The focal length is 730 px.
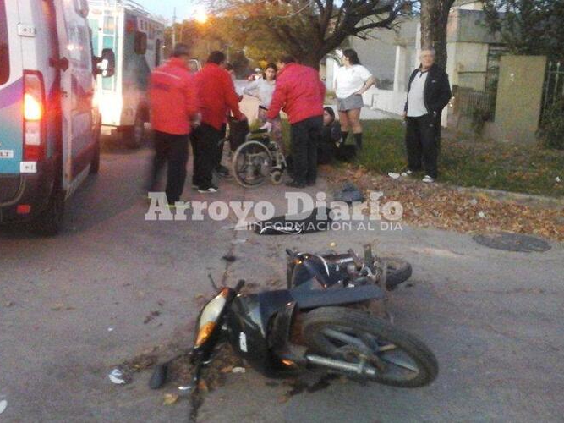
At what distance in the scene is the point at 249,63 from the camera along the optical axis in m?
46.5

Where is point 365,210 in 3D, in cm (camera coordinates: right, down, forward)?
(97, -1, 840)

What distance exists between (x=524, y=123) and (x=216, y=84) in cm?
795

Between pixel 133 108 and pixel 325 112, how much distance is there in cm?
389

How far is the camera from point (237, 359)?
14.5 ft

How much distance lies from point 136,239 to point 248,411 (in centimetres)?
345

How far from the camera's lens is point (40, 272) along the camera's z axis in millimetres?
5967

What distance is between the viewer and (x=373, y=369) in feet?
12.1

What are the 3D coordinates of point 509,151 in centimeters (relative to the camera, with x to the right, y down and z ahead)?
(399, -106, 1278)

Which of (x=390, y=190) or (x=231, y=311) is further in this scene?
(x=390, y=190)

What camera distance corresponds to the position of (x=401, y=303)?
5.51m

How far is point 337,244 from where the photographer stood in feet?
23.1

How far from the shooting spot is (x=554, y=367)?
4535 mm

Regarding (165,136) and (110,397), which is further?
(165,136)

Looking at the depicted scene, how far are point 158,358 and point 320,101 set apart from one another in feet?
18.5

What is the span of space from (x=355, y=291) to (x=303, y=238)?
11.2 ft

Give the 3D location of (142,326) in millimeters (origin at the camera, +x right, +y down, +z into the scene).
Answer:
(-957, 792, 4974)

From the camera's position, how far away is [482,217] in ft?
26.8

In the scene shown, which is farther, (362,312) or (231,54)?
(231,54)

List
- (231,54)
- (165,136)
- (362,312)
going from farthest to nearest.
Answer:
(231,54)
(165,136)
(362,312)

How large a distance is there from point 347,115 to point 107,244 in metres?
5.80

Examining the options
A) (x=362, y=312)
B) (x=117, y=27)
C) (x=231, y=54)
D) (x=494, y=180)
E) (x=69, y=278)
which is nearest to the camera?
(x=362, y=312)

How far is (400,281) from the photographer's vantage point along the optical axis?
5111mm
